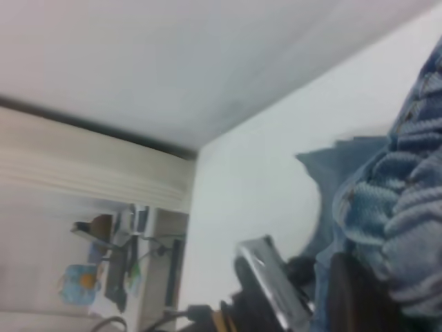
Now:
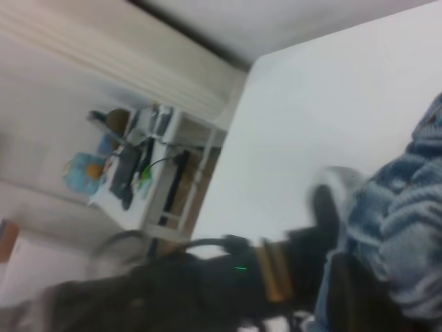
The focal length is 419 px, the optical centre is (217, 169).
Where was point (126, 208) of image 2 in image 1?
[122, 310]
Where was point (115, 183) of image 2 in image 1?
[109, 287]
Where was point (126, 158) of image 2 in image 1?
[114, 260]
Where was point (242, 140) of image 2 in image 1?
[201, 221]
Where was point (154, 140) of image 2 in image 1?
[136, 237]
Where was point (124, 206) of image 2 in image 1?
[120, 308]
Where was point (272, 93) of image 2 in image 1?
[215, 175]
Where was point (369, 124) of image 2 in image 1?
[282, 188]
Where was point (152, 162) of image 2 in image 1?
[139, 259]
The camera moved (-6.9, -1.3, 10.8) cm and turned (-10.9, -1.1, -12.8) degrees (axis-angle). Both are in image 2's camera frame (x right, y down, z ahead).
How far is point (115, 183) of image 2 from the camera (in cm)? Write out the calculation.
Same point in image 1: (109, 287)
Lens distortion: small
Without the rotation = (109, 287) rotated by (10.9, 1.1, 12.8) degrees = (107, 180)
Parallax in x = 107 − 115 = -8 px, too small to triangulate
Depth by eye ≈ 197.9 cm
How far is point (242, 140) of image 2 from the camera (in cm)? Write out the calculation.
Same point in image 1: (201, 221)
Lens distortion: small
Without the rotation = (201, 221) rotated by (10.9, 1.1, 12.8) degrees = (207, 138)
Parallax in x = 207 − 242 = -35 px
Pixels from centre = 207 − 217 = -10 px
Depth = (focal length × move right − pixels from centre × move ahead) / parallax = (419 × (-6.9) − (-10) × 10.8) / (-35) = (-2891.1 − (-108)) / (-35) = -2783.1 / (-35) = 79.5 cm
